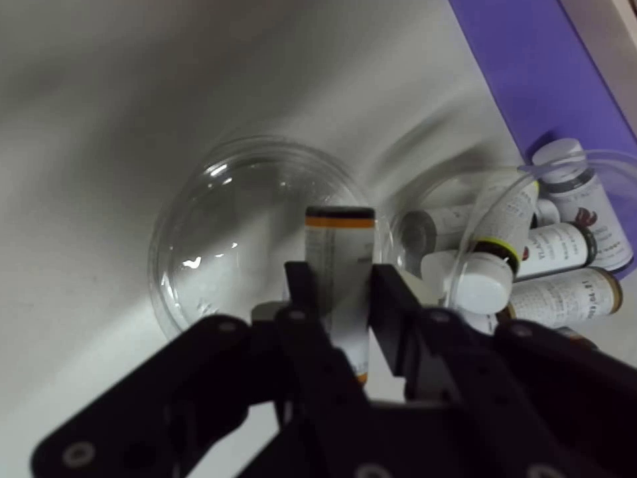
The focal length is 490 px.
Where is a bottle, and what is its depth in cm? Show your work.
Position in the image: (574, 190)
Edges: (549, 144), (619, 270)
Apparent span = sqrt((619 - 549)^2 + (270 - 144)^2) = 144 px
True span: about 8.0 cm
Depth = focal length * true span / apparent span = 490 * 8.0 / 144 = 27.2 cm
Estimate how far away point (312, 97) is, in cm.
23.4
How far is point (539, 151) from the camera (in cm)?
25.8
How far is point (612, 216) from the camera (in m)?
0.257
